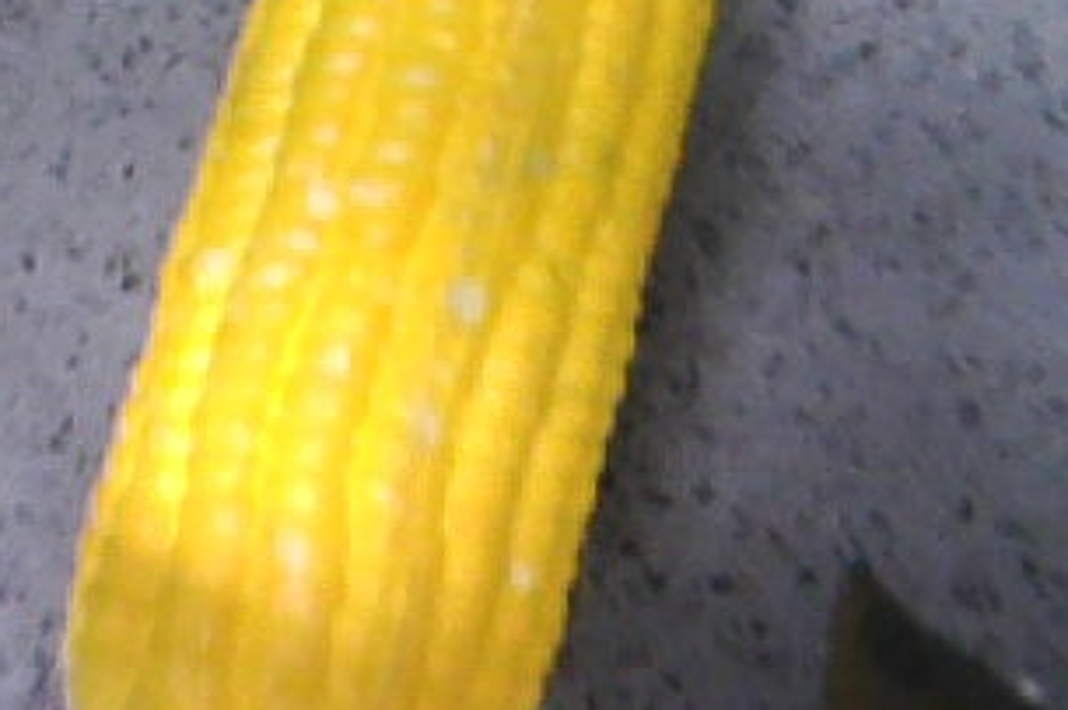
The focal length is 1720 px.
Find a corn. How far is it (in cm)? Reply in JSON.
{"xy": [330, 557], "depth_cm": 16.2}
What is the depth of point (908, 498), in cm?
20.9
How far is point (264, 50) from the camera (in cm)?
17.9
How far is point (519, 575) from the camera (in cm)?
17.0
